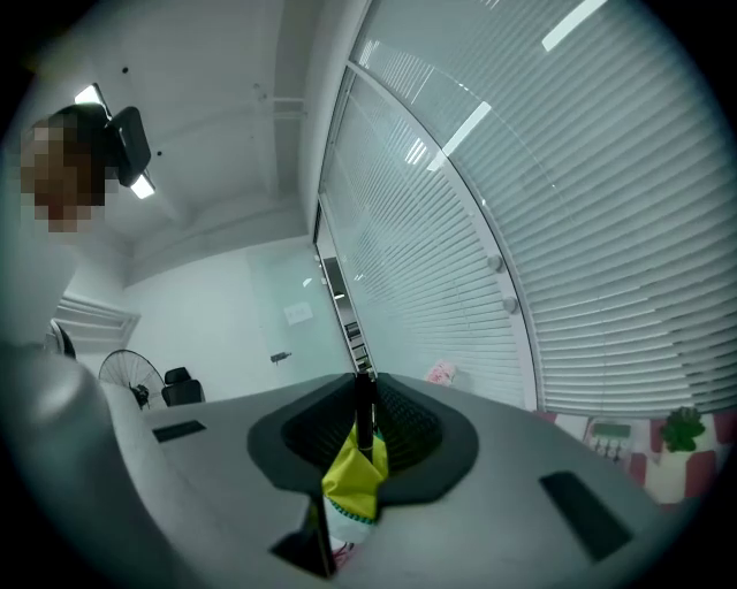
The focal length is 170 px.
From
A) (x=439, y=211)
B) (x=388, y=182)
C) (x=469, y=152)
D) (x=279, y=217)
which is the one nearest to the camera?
(x=469, y=152)

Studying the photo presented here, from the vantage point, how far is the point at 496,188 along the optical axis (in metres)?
0.299

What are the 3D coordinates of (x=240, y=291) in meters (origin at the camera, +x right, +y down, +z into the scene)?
(-1.607, 0.001, 1.850)

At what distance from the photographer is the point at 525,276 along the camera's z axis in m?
0.300

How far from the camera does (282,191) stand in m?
2.348

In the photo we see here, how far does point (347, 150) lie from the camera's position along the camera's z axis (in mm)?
841

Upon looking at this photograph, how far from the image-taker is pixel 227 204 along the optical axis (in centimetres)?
205.8

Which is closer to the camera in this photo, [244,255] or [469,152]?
[469,152]

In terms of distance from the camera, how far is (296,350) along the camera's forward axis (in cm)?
187.1

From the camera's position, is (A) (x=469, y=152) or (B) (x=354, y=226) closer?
(A) (x=469, y=152)

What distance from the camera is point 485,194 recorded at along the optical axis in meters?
0.328

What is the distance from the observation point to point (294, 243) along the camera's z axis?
221.9cm

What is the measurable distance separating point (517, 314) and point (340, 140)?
1.253 m

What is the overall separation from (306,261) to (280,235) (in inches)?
21.95

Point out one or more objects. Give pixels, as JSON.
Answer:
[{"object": "thin black pen", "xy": [365, 406]}]

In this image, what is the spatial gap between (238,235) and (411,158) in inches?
99.23

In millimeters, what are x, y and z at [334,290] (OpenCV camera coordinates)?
(-484, -15, 2288)

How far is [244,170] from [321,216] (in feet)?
4.696
